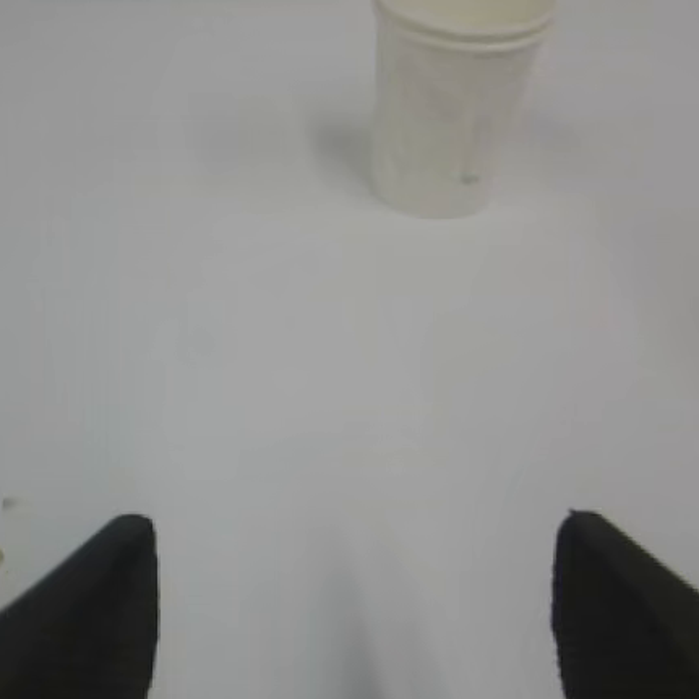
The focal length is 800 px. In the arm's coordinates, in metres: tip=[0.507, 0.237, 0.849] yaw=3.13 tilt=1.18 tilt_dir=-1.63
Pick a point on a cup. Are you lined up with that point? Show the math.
Cup: pixel (454, 106)
Where the gripper would land, going straight down: below the picture
Error right in the picture ≈ 0.043 m
Error up in the picture ≈ 0.226 m
Picture right, in the arm's axes = (cos(yaw), sin(yaw)) = (cos(3.13), sin(3.13)) = (-1.000, 0.012)
Picture up, in the arm's axes = (-sin(yaw), cos(yaw)) = (-0.012, -1.000)
Move = error right × picture right + error up × picture up = 0.043 × (-1.000, 0.012) + 0.226 × (-0.012, -1.000) = (-0.046, -0.225) m
Goal = tip + move = (0.507, 0.237) + (-0.046, -0.225) = (0.461, 0.012) m
Length of the move = √((-0.046)² + (-0.225)²) = 0.230 m
Lined up (within 0.02 m)? 0.230 ≥ 0.02, so no
